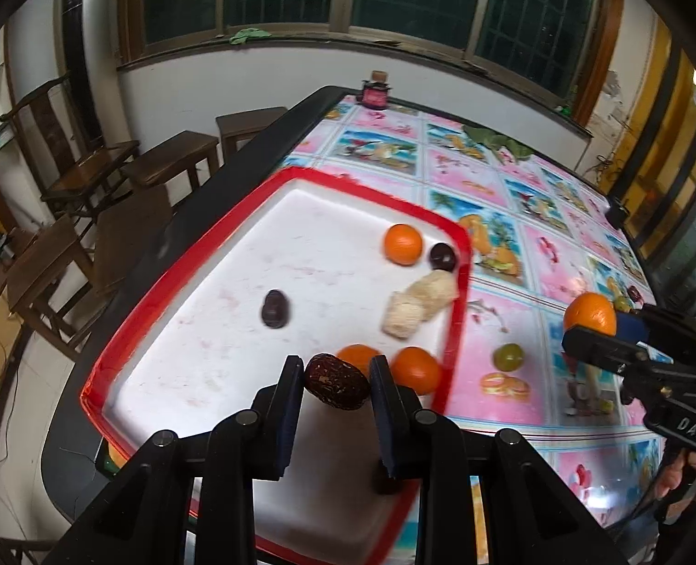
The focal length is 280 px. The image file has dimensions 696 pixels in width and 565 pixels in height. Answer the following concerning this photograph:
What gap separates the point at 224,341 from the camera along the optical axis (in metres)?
0.18

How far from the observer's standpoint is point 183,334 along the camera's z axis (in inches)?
7.05

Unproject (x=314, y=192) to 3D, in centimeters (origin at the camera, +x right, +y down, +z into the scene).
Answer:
(-3.6, -10.0, 30.1)

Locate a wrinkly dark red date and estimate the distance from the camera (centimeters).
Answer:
(337, 387), 11.0 centimeters

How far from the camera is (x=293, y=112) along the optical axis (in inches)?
18.65

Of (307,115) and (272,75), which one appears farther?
(272,75)

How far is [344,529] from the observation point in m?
0.12

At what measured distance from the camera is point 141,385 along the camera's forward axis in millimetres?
148

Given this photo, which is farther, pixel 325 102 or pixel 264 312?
pixel 325 102

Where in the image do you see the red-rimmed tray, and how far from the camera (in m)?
(276, 183), 0.276 m

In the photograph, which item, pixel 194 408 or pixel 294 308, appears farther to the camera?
pixel 294 308

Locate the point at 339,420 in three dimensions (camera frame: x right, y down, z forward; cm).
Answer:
(-0.5, 8.7, 16.3)

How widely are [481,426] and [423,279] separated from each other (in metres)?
0.12

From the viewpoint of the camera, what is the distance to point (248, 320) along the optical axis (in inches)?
7.71

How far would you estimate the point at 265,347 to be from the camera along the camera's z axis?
0.610ft

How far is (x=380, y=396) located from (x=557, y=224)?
463 millimetres

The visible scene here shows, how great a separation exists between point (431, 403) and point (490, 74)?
1454 mm

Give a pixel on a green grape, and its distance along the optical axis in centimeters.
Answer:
(509, 357), 19.5 centimeters

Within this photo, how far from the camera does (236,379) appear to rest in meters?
0.17

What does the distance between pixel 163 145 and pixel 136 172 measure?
0.664ft
